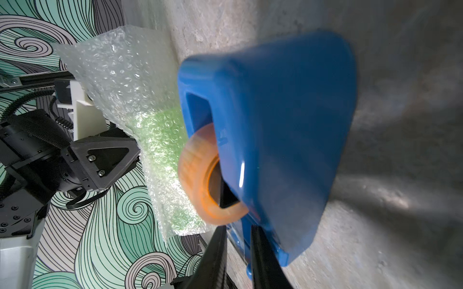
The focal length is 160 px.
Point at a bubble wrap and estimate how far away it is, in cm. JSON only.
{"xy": [124, 65], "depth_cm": 15.7}
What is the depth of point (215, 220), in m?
0.072
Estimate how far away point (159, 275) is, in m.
0.702
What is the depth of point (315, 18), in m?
0.062
